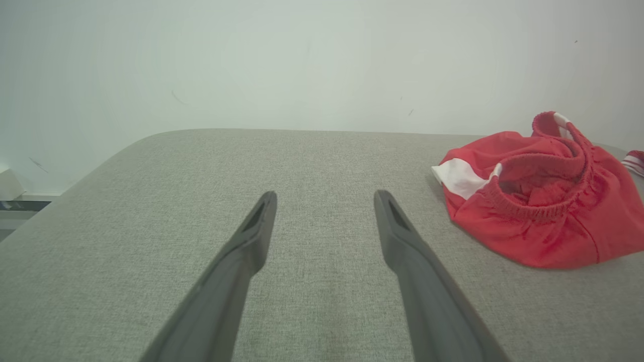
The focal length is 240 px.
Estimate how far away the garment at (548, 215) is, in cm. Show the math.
Actual size ≈ 14.6 cm
Opposite edges: (515, 132), (570, 268)
Size in the image = √((570 - 515)² + (268 - 132)²) = 147 px
Distance = focal length × actual size / size in the image = 240 × 14.6 / 147 = 23.8 cm
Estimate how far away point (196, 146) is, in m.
0.39
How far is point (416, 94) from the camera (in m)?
0.60
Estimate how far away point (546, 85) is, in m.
0.59
